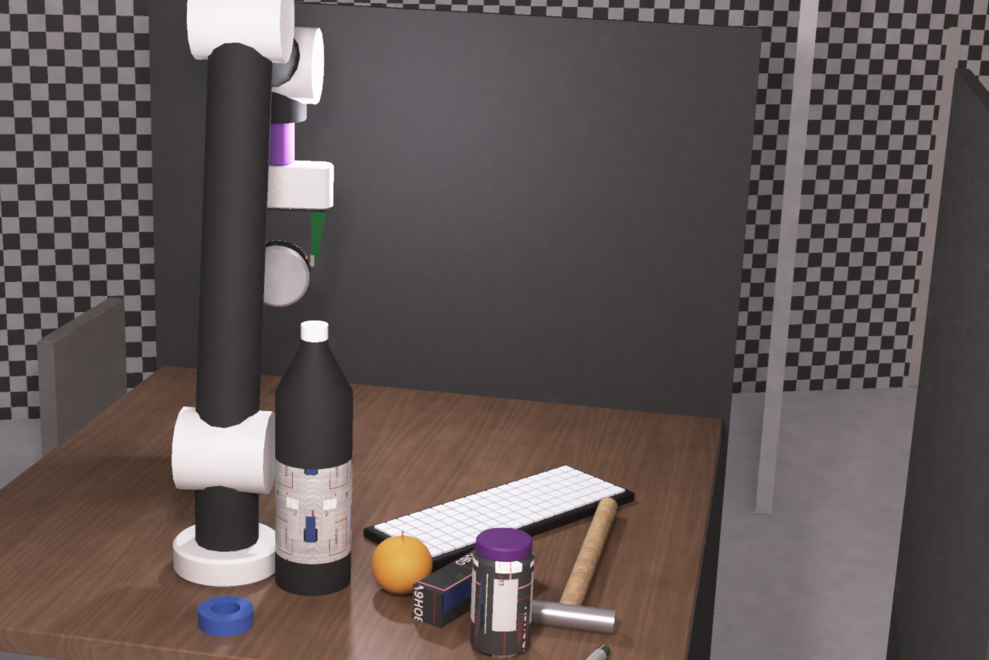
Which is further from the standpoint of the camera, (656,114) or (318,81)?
(656,114)

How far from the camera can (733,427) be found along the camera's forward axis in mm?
4249

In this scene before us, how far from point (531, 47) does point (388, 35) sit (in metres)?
0.219

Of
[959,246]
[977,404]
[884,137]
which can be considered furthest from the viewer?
[884,137]

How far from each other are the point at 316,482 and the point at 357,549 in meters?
0.196

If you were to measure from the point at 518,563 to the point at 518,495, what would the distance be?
425 mm

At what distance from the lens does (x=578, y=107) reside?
2.386 meters

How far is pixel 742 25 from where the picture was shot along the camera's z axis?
4.227 metres

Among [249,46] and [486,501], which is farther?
[486,501]

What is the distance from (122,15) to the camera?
3.881 meters

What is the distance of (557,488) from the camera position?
2130 mm

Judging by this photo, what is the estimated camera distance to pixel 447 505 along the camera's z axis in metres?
2.057

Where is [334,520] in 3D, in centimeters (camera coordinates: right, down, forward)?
(-18.1, 21.6, 181.5)

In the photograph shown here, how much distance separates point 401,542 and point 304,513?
0.117m

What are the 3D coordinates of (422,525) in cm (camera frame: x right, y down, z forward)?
(-9.0, 24.4, 199.5)

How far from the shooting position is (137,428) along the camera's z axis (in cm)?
233.8

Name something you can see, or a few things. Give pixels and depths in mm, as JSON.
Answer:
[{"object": "bottle", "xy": [313, 470], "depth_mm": 1787}, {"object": "hammer", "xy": [580, 583], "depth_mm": 1834}]

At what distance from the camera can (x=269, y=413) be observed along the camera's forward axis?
1.847 metres
